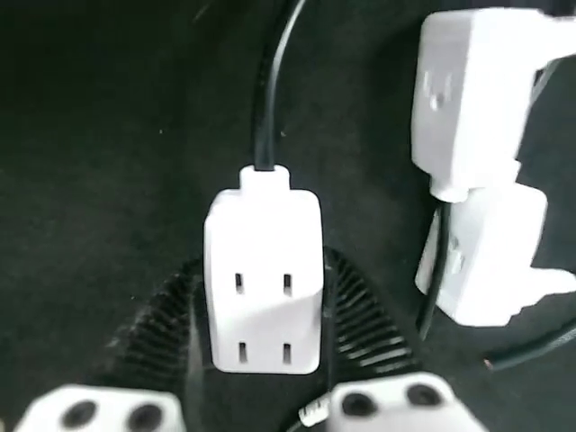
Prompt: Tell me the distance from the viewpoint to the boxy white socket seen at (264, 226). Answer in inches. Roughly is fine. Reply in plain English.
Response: Looking through the camera, the boxy white socket seen at (264, 226) is about 4 inches away.

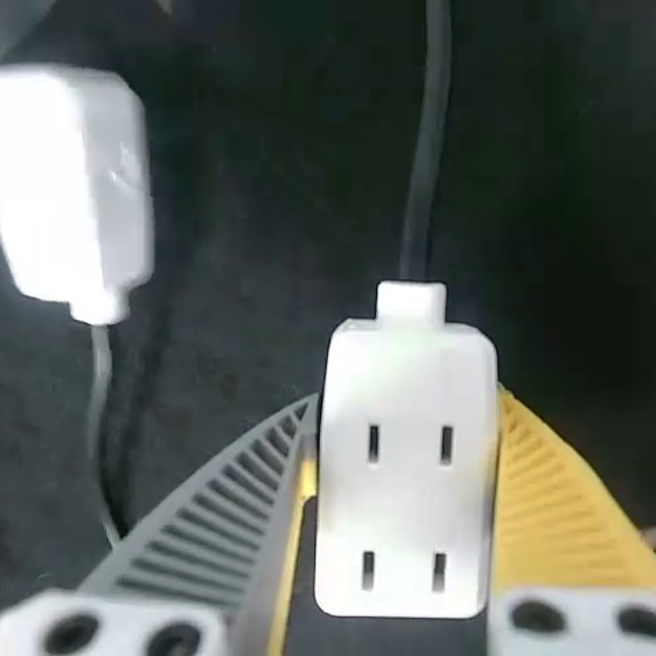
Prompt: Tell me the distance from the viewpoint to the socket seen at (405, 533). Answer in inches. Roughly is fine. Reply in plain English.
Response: Looking through the camera, the socket seen at (405, 533) is about 5 inches away.

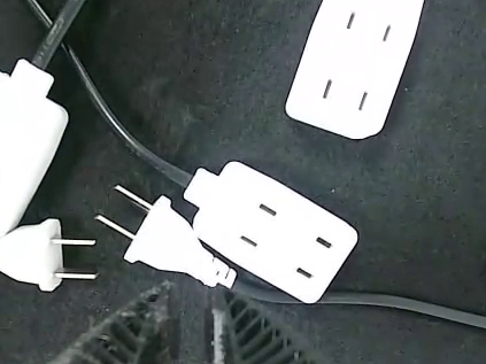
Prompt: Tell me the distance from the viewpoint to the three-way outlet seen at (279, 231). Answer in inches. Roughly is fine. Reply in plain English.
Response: Looking through the camera, the three-way outlet seen at (279, 231) is about 7 inches away.

